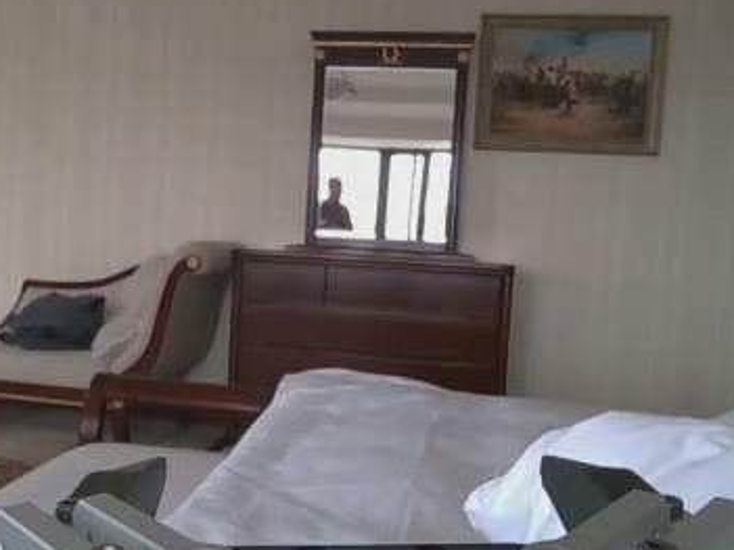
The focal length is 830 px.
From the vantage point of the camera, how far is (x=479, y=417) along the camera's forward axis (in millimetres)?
1579

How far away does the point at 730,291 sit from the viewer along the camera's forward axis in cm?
368.0

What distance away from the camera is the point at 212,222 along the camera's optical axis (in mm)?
3905

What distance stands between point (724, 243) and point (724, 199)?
0.190 metres

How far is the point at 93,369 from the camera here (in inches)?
128.18

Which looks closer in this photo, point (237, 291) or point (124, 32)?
point (237, 291)

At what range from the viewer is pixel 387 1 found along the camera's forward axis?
12.399 ft

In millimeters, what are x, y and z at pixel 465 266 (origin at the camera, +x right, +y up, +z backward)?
(386, 32, -3312)

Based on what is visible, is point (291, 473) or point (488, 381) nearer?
point (291, 473)

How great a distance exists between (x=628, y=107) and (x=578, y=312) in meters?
0.924

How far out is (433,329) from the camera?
3.334 meters

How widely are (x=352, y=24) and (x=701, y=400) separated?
2297 mm

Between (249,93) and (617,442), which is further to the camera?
(249,93)

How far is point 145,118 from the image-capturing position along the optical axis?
12.855ft

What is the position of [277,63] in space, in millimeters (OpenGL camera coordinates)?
(-424, 987, -3841)

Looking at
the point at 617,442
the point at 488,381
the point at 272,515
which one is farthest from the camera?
the point at 488,381

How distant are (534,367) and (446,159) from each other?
1.015m

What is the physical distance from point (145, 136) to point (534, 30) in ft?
6.123

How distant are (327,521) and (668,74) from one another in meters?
3.233

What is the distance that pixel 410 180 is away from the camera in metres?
3.761

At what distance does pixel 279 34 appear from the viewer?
3.837 m

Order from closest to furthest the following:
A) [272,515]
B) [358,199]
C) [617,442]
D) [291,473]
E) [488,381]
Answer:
[617,442]
[272,515]
[291,473]
[488,381]
[358,199]

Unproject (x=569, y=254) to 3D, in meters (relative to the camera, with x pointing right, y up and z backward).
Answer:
(0.898, 0.092, -3.743)
